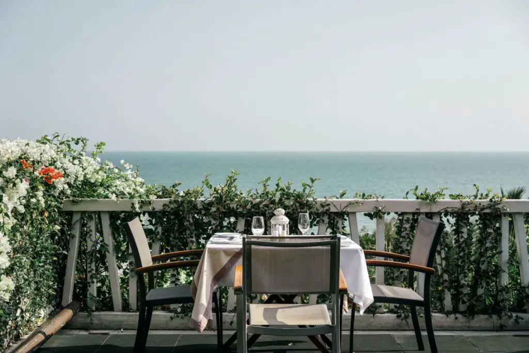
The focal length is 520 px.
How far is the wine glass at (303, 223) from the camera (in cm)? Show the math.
Endpoints: (304, 212), (303, 234)
True size ≈ 14.4 cm
Size in the image = √((304 - 303)² + (234 - 212)²) = 22 px
Distance from the camera = focal length × true size / size in the image = 520 × 14.4 / 22 = 340.4 cm
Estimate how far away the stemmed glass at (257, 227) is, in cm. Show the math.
Endpoints: (257, 216), (257, 235)
True size ≈ 12.4 cm
Size in the image = 235 - 216 = 19 px
Distance from the camera = focal length × true size / size in the image = 520 × 12.4 / 19 = 339.4 cm
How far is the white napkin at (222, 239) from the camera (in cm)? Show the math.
Endpoints: (209, 239), (242, 239)
True size ≈ 21.1 cm
Size in the image = 242 - 209 = 33 px
Distance from the camera = focal length × true size / size in the image = 520 × 21.1 / 33 = 332.5 cm
